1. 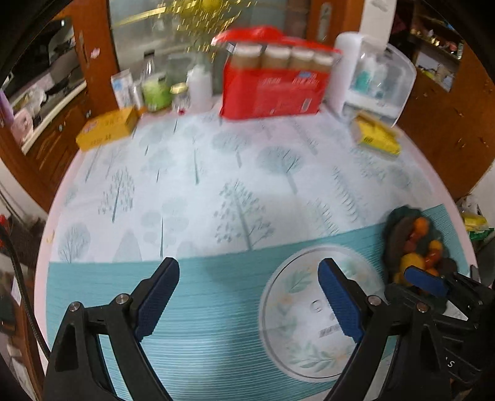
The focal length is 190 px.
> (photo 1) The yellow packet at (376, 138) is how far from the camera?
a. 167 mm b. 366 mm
b
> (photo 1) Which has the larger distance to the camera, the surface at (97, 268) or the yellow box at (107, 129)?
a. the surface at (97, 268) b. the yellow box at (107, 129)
b
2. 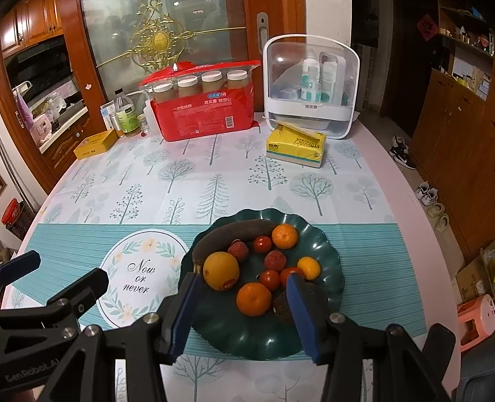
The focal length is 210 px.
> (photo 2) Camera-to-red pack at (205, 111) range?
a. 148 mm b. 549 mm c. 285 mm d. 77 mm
b
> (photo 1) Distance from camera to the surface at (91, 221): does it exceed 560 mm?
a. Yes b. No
b
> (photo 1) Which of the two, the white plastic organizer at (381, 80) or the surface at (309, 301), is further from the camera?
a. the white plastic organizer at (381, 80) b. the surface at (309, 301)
a
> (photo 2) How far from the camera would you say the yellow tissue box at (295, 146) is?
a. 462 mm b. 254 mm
a
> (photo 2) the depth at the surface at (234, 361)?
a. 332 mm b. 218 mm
b
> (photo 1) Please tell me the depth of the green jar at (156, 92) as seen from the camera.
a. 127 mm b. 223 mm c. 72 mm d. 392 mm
d
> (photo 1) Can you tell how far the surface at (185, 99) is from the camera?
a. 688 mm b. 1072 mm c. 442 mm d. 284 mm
c
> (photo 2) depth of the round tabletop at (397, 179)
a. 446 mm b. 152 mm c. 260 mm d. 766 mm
a
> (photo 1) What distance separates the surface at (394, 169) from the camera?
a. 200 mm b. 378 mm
b
